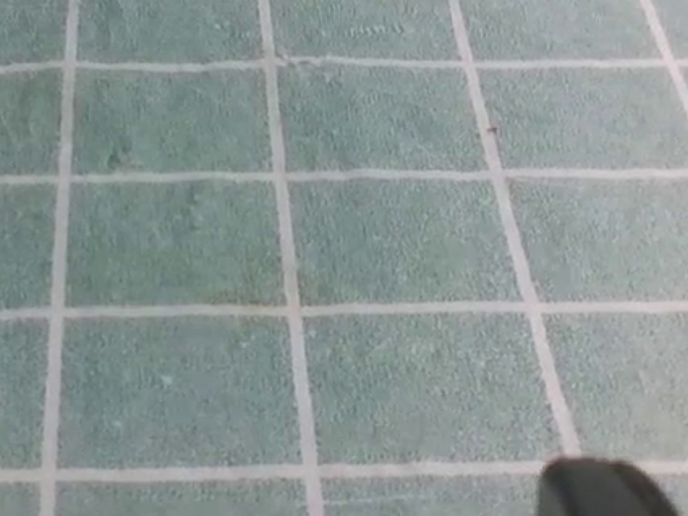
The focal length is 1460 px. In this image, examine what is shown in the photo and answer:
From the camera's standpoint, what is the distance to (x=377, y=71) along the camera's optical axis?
0.346 m

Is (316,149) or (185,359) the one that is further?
(316,149)

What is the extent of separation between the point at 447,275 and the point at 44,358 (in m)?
0.083

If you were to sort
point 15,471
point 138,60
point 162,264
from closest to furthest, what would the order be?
point 15,471
point 162,264
point 138,60

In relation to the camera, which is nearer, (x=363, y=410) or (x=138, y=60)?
(x=363, y=410)

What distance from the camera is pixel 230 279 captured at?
0.973 feet

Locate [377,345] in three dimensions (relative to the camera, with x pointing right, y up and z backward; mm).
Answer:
(6, -17, -287)

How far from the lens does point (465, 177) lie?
32.3 cm

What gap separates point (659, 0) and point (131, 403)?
17.9cm

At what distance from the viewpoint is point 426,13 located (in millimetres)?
364

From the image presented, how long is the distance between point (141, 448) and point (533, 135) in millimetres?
121

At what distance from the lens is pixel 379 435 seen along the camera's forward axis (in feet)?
0.890

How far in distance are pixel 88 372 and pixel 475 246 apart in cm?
8.5

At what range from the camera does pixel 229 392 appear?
0.906 feet

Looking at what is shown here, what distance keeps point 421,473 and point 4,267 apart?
9.5cm

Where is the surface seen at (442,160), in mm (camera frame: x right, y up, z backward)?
(21, 21, -326)

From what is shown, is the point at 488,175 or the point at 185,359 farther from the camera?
the point at 488,175

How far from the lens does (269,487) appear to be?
262mm

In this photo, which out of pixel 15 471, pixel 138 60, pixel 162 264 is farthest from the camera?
pixel 138 60

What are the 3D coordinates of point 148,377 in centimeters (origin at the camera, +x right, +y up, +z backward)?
(-3.7, -2.3, -27.7)

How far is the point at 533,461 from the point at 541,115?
98 mm

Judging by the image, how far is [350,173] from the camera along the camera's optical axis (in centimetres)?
32.0

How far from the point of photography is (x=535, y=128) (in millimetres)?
335
